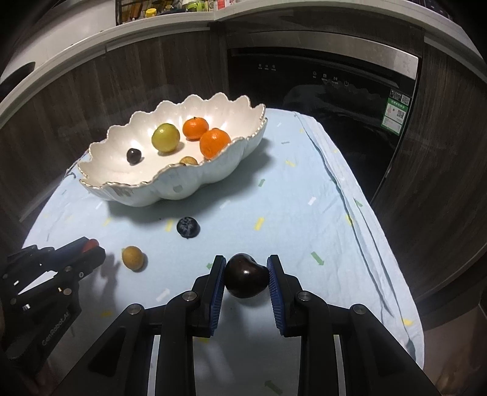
What's the spatial distance between the dark plum at pixel (246, 276) and the light blue cloth at pixel (289, 213)? Say it as you would aloud.
Four inches
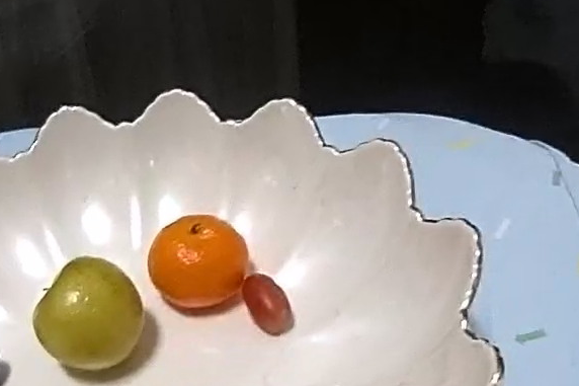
What's the spatial distance between the green fruit at pixel (86, 313) and the small red tomato at pixel (265, 305)? Say it as you would aloud.
Three inches
